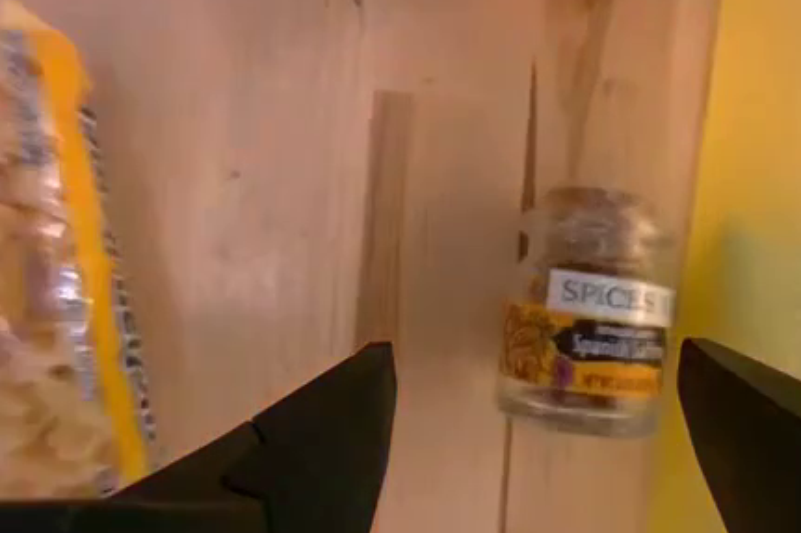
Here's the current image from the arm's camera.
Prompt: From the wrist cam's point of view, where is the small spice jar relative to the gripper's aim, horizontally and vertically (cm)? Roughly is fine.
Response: About 1cm to the right and 0cm up.

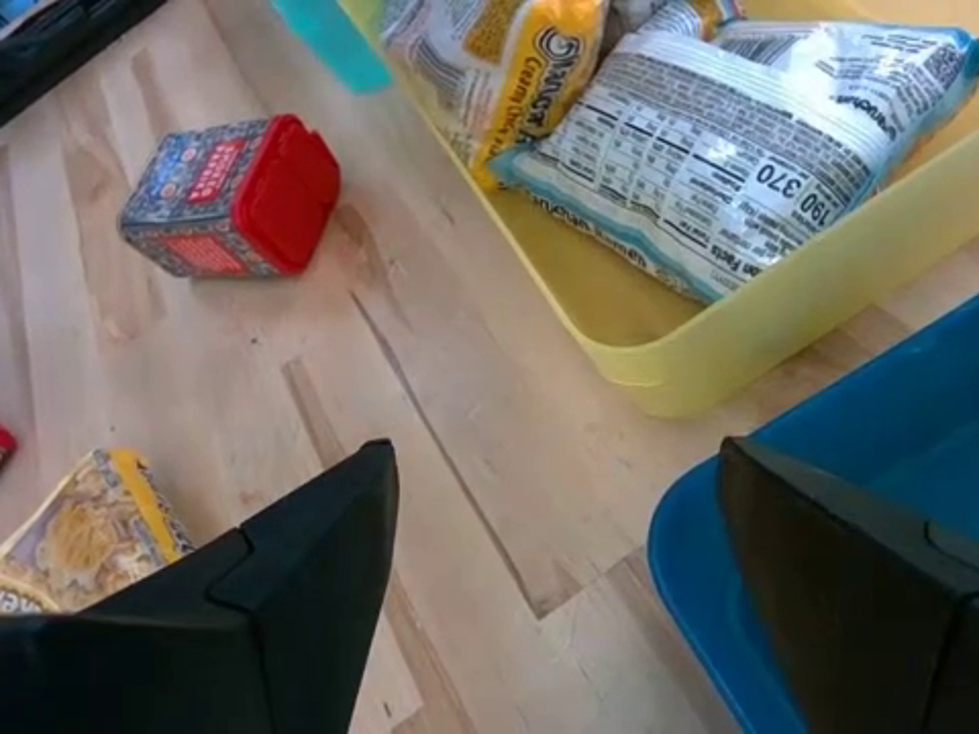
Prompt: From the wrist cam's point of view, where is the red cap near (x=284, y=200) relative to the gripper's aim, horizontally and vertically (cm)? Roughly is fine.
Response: About 11cm to the left and 2cm up.

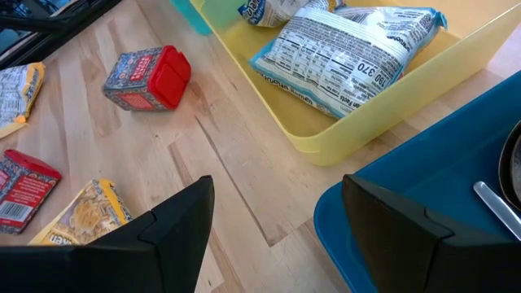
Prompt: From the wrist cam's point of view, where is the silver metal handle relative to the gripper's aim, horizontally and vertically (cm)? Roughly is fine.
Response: About 13cm to the right and 3cm down.

